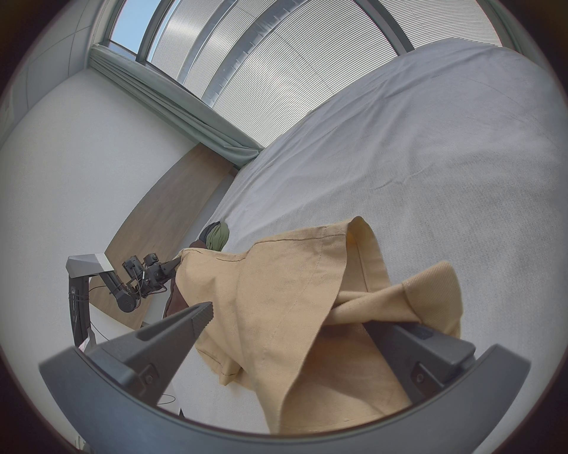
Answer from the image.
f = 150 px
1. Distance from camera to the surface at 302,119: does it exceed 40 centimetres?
yes
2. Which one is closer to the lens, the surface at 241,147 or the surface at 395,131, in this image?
the surface at 395,131
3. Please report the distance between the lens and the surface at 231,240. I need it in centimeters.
45.4 centimetres
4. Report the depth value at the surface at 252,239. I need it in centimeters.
33.6 centimetres
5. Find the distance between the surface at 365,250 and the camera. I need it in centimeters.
12.0 centimetres
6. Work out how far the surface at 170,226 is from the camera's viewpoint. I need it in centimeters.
88.2 centimetres
